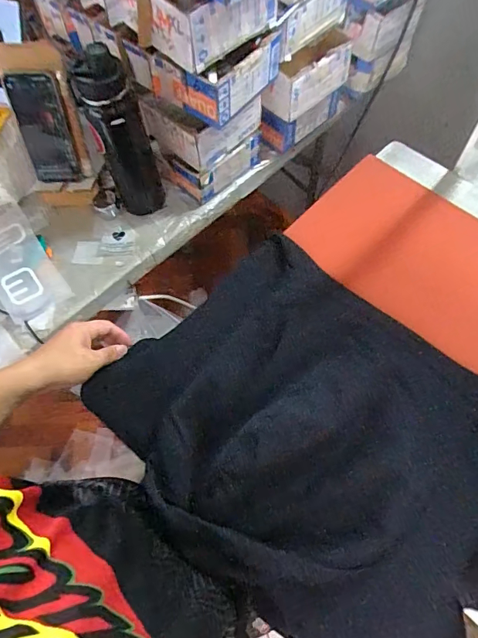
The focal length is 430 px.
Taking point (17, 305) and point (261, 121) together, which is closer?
point (17, 305)

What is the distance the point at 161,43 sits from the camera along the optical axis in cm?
61.9

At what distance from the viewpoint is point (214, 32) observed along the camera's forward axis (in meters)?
0.588

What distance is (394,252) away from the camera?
0.612m

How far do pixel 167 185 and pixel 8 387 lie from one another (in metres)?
0.503

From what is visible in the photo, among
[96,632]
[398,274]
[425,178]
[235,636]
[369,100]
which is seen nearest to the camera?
[96,632]

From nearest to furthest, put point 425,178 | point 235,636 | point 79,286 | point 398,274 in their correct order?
point 235,636, point 398,274, point 425,178, point 79,286

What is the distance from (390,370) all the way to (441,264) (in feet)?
0.729

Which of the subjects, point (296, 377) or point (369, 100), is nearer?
point (296, 377)

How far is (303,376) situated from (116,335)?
0.272 metres

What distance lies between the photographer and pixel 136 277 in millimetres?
800

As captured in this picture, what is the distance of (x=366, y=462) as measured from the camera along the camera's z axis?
449mm

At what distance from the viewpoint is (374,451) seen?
45.5 cm

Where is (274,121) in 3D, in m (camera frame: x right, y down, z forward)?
(0.069, -0.380, 0.846)

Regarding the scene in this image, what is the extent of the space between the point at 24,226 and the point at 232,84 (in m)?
0.441

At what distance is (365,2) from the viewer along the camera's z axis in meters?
0.795

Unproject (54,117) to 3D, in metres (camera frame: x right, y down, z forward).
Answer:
(-0.310, -0.338, 0.739)

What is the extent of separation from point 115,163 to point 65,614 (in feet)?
2.323

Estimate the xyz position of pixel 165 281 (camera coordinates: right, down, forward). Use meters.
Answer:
(-0.146, -0.072, 0.859)

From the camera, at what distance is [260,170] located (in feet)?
2.875

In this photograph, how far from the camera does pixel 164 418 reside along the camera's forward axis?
0.505 meters

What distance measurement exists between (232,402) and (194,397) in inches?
2.02

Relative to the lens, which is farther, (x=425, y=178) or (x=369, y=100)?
(x=369, y=100)
